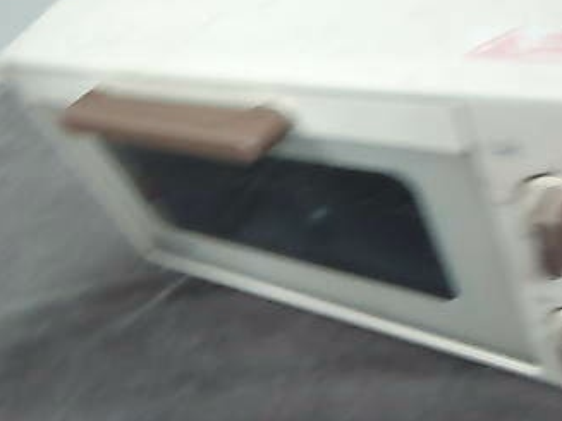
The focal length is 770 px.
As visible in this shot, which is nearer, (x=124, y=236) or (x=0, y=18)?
(x=124, y=236)

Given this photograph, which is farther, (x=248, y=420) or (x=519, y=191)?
(x=248, y=420)

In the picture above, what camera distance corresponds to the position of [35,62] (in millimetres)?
440

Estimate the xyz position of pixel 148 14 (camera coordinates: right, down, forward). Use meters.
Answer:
(-0.069, -0.102, 0.420)

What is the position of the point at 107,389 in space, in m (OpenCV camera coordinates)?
(-0.119, 0.123, 0.523)

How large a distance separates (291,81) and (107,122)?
0.373 feet

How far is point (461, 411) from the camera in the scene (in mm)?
410

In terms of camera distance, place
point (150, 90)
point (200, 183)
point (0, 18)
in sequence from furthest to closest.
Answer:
point (0, 18) > point (200, 183) > point (150, 90)

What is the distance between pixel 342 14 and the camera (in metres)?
0.338

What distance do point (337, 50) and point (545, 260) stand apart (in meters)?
0.117

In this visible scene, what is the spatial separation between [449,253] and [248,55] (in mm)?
124

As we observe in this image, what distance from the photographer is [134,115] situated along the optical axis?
38.1cm

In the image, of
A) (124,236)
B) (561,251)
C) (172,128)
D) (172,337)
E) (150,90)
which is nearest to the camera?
(561,251)

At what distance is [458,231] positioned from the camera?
1.076ft

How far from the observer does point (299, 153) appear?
35.4 cm

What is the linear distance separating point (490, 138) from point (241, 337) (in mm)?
279

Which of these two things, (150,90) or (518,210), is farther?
(150,90)

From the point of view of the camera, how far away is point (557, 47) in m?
0.263

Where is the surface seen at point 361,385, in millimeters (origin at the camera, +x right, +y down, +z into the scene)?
(47, 103, 446)

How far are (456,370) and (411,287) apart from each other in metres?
0.073

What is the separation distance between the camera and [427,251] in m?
0.355

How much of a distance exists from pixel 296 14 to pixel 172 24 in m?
0.076

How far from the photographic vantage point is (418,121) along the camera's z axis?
29.0 centimetres
